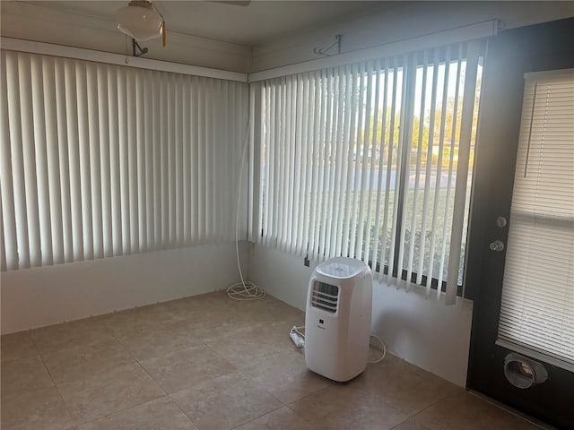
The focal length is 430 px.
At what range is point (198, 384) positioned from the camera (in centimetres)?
263

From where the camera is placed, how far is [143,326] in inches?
136

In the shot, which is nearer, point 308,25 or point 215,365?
point 215,365

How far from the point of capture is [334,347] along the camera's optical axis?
8.63 ft

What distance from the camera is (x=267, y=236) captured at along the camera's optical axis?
4.17 m

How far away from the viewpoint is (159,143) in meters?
3.73

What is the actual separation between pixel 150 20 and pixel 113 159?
190cm

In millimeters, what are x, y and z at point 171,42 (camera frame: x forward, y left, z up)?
(3682, 996, 1493)

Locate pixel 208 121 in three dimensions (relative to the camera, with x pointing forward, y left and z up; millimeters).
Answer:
(3975, 732, 875)

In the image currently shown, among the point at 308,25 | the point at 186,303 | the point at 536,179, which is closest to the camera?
the point at 536,179

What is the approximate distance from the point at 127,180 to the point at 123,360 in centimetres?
148

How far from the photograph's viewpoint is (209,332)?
3.38 meters

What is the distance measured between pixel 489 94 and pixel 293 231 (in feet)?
6.44

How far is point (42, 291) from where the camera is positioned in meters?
3.38

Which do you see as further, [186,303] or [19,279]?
[186,303]

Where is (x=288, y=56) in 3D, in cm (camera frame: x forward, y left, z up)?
(378, -1, 141)

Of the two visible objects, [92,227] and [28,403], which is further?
[92,227]

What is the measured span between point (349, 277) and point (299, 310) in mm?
1389

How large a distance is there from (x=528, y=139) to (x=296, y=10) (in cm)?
177

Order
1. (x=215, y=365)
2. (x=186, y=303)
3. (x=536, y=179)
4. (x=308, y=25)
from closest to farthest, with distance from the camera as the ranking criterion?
1. (x=536, y=179)
2. (x=215, y=365)
3. (x=308, y=25)
4. (x=186, y=303)

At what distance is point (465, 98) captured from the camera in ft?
7.99

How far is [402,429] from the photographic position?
89.4 inches

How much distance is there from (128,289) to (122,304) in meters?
0.13
